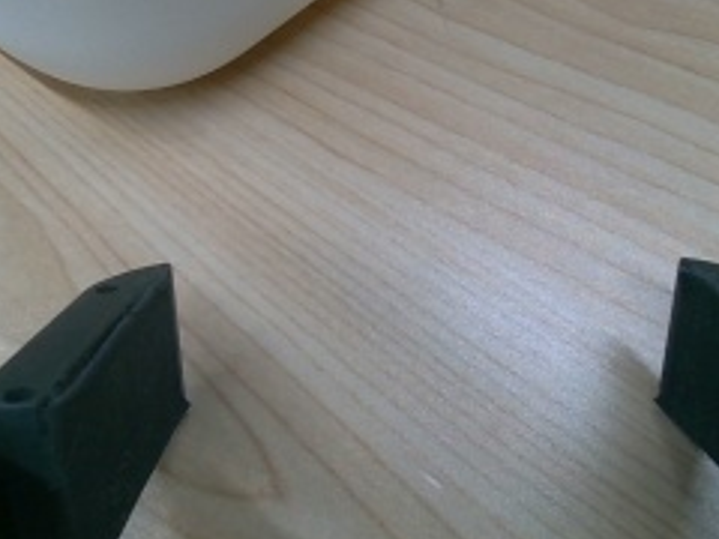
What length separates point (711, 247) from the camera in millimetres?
120

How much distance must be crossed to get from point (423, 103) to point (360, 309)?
0.049 m

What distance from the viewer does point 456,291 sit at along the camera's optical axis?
0.382ft

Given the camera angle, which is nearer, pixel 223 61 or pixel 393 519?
pixel 393 519

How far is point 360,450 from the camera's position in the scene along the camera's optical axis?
0.340 feet

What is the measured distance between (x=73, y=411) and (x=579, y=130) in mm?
109

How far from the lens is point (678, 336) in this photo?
85 millimetres

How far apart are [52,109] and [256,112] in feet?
0.142

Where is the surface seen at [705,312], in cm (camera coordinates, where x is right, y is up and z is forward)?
(4.3, -0.5, 8.0)

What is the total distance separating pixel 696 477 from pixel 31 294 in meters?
0.116

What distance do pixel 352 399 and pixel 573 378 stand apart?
0.037m

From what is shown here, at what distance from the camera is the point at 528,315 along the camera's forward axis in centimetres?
11.4

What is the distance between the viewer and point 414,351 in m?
0.111

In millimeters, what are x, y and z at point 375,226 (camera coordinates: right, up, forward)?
(3, 8, 123)

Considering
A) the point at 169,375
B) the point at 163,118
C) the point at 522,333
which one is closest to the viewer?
the point at 169,375

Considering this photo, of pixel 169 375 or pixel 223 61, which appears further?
pixel 223 61

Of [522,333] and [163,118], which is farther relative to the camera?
[163,118]

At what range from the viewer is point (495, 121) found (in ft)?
0.441

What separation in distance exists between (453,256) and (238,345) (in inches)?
1.65

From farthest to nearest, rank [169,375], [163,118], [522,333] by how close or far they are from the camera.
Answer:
[163,118] → [522,333] → [169,375]

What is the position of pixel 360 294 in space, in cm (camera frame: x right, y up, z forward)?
(0.0, -0.4, 11.6)

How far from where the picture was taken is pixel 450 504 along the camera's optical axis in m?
0.100

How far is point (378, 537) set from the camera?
9.8 centimetres
